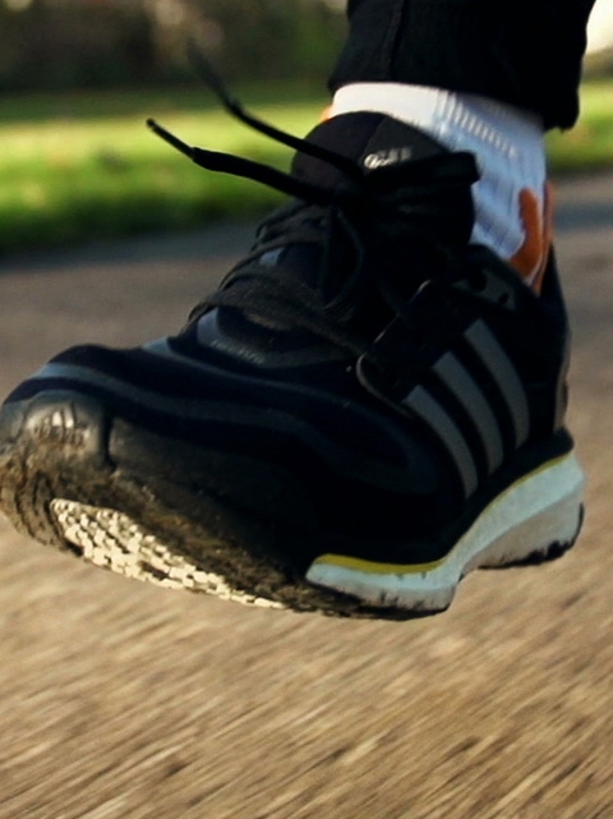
straight-line distance the white midsole at pixel (475, 548) to the white sock at pixel (493, 155): 18.6 cm
